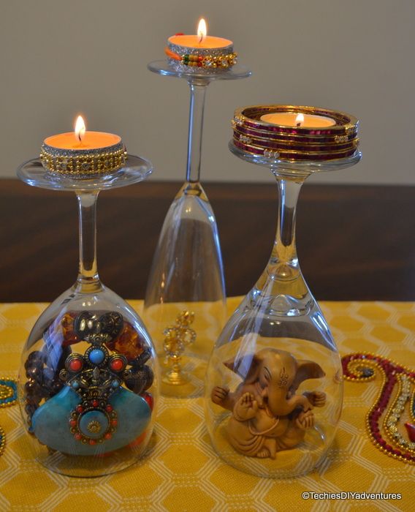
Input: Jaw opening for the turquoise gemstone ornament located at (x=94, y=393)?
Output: about 7.4 centimetres
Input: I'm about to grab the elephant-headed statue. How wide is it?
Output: about 6.6 centimetres
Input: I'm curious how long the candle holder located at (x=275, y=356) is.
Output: about 18.8 centimetres
